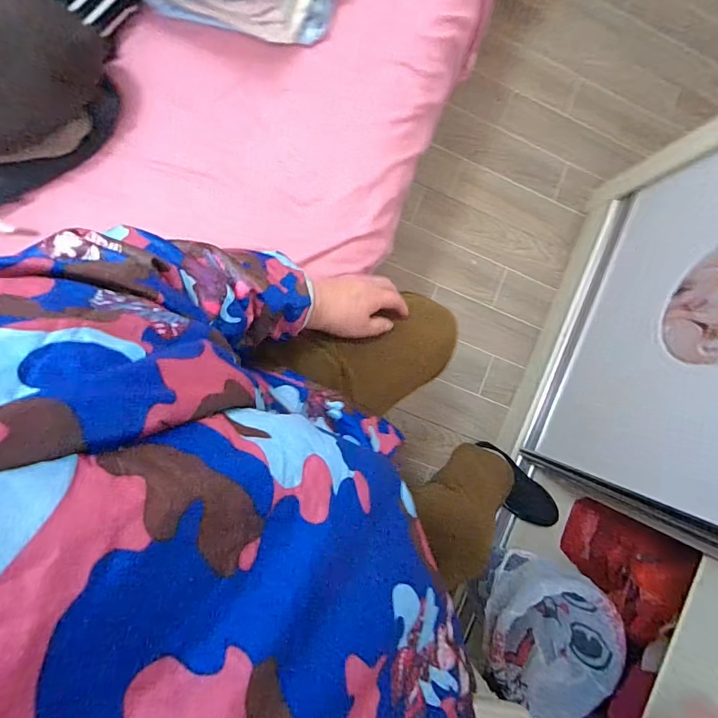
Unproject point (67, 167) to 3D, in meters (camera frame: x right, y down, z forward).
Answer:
(-0.365, -0.239, 0.514)

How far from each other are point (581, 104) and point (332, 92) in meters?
1.090

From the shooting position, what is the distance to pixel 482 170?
1.184 m

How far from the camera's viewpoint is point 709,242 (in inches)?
32.44

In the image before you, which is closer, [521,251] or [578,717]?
[578,717]

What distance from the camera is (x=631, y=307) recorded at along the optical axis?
943 millimetres

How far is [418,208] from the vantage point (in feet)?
3.946

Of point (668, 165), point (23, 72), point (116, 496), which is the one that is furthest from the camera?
point (668, 165)

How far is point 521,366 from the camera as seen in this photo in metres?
1.243

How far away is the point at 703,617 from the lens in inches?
26.35

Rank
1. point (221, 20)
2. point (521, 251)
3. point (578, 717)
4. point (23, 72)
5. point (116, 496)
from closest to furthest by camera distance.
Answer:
point (116, 496), point (23, 72), point (221, 20), point (578, 717), point (521, 251)

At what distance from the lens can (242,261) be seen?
0.381 meters

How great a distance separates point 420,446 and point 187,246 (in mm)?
987

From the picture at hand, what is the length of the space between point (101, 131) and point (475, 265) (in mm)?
938

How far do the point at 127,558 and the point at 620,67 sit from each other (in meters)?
2.003

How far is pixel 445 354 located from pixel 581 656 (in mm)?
758

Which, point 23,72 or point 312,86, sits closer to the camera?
point 23,72

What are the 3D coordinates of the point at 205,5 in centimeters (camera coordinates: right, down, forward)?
(-18.9, -43.5, 51.1)

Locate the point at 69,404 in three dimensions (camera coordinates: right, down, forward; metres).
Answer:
(-0.069, 0.011, 0.098)

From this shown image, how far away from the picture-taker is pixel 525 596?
2.723ft

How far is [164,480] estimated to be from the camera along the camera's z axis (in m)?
0.103

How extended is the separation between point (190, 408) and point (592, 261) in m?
1.271

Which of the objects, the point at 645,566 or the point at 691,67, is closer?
the point at 645,566
